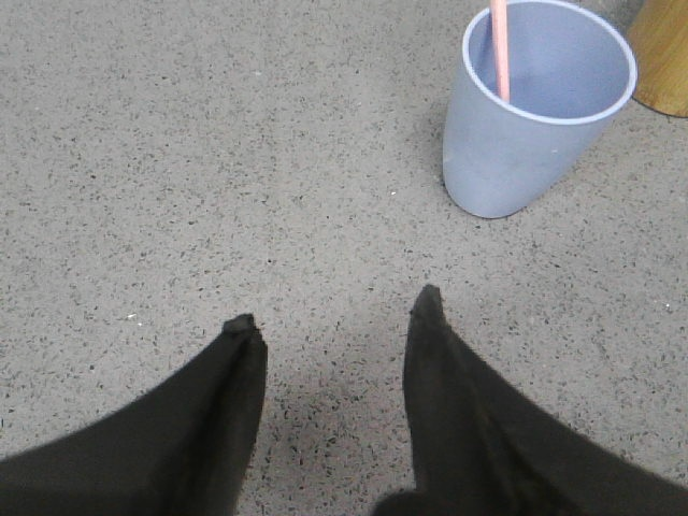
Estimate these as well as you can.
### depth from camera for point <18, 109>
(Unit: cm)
about 35.3cm

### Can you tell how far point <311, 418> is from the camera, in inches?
about 10.4in

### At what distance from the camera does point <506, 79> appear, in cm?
about 27.0cm

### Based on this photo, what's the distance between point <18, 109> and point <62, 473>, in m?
about 0.362m

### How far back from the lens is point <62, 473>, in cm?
about 6.1cm

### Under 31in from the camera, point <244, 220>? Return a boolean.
true

